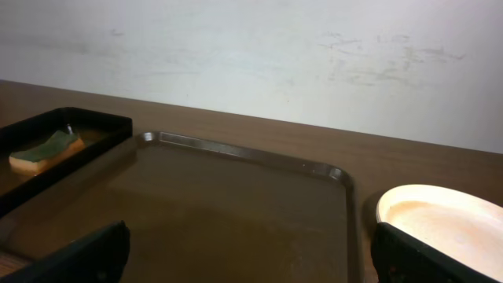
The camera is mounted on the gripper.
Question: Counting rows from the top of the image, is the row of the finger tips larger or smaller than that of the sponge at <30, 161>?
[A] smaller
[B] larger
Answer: [B]

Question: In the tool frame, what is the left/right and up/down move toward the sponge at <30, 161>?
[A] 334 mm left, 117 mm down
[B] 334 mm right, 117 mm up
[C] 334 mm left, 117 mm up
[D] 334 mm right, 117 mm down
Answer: [A]

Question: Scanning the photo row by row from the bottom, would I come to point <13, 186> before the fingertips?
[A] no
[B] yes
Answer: [A]

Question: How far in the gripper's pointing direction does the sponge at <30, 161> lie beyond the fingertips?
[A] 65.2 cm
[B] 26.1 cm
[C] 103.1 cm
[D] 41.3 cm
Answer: [B]

